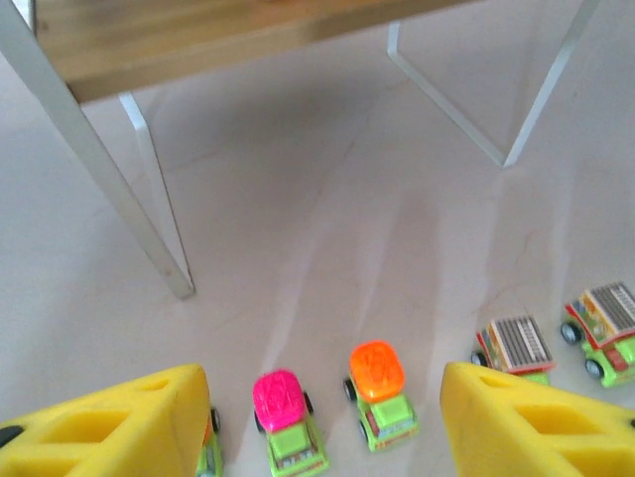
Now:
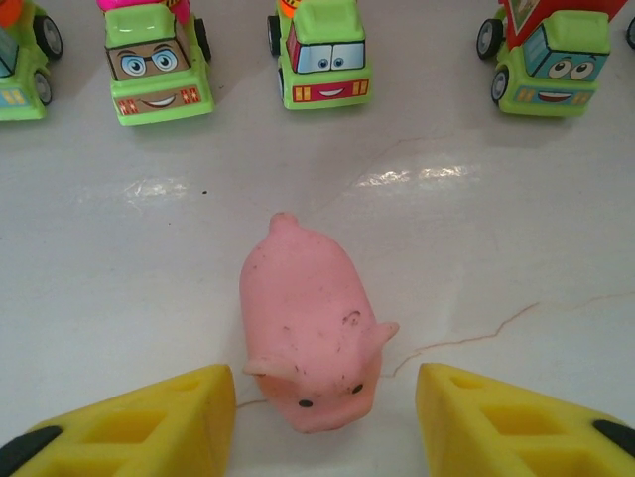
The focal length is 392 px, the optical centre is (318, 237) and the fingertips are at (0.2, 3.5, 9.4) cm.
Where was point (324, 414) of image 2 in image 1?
out of view
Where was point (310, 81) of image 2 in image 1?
[384, 440]
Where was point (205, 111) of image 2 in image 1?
[326, 468]
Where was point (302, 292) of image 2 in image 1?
out of view
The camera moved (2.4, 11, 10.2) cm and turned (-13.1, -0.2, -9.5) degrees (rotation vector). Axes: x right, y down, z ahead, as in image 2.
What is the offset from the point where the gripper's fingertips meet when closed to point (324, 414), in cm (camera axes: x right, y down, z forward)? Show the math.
Match in image 1: out of view, so can't triangulate
Estimated depth ~ 8.3 cm
Right of the camera = (x - centre x) * depth / focal length = (324 - 318) * 8.3 / 392 = 0.1 cm
Down from the camera = (y - centre y) * depth / focal length = (414 - 237) * 8.3 / 392 = 3.7 cm
Offset = (right, down, depth) - fingertips = (0.1, 3.7, 8.3) - (0.2, 3.5, 9.4) = (-0.1, 0.2, -1.1) cm
Is that point where the fingertips would close? yes
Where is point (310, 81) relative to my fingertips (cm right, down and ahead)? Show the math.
Match in image 1: (384, 440)
Lens distortion: small
With the camera's turn undone = (384, 440) rotated by (13.1, 0.2, 9.5) degrees = (355, 344)
Disparity in y = 344 - 81 = 263 px
Pixels from centre = 344 - 237 = 107 px
Depth = (focal length * move down - pixels from centre * move ahead) / disparity = (392 * 11 - 107 * 10.2) / 263 = (4312 - 1091.4) / 263 = 3220.6 / 263 = 12.2 cm
Right of the camera = (x - centre x) * depth / focal length = (310 - 318) * 12.2 / 392 = -0.2 cm
Down from the camera = (y - centre y) * depth / focal length = (81 - 237) * 12.2 / 392 = -4.9 cm
Offset = (right, down, depth) - fingertips = (-0.2, -4.9, 12.2) - (0.2, 3.5, 9.4) = (-0.4, -8.4, 2.8) cm
Is that point where the fingertips would close? no
